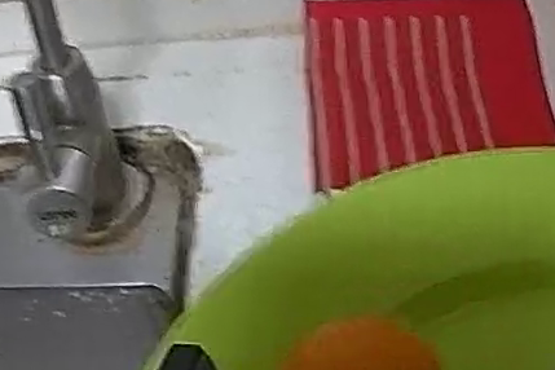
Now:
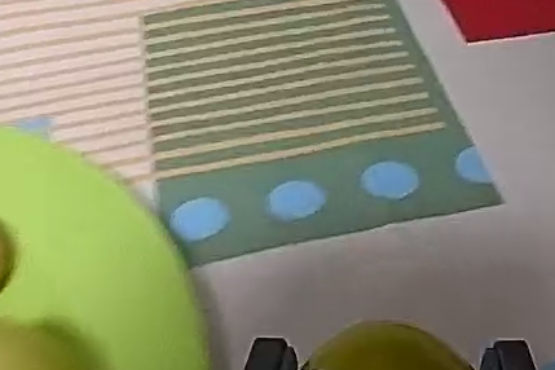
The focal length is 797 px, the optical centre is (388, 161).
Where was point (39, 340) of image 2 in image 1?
out of view
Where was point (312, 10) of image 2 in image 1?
out of view
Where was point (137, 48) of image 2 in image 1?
out of view
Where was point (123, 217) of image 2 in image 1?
out of view
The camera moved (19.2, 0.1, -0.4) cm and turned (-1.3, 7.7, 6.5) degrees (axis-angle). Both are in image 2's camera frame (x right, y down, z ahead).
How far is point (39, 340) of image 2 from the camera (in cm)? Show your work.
Match in image 1: out of view, so can't triangulate
Estimated depth ≈ 16.4 cm
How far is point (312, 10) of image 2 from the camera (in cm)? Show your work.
Match in image 1: out of view, so can't triangulate
Estimated depth ≈ 32.8 cm
